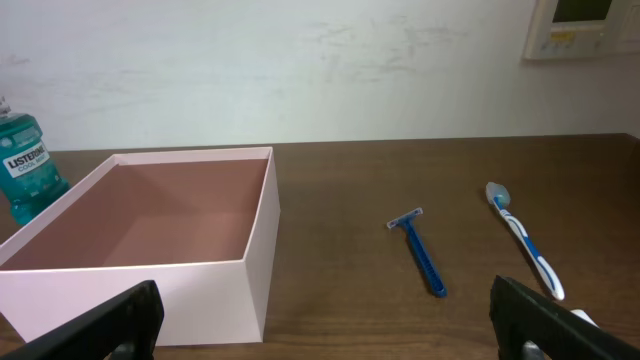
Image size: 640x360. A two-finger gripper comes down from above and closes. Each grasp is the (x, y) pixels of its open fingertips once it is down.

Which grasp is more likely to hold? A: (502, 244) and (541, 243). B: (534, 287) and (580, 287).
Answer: A

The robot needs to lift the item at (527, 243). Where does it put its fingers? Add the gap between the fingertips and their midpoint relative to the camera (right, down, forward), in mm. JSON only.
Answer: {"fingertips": [[503, 234], [531, 234]], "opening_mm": 30, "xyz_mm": [226, 63, 364]}

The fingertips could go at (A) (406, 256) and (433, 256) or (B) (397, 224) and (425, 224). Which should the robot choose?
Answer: A

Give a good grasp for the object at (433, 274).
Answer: [[401, 249], [433, 250]]

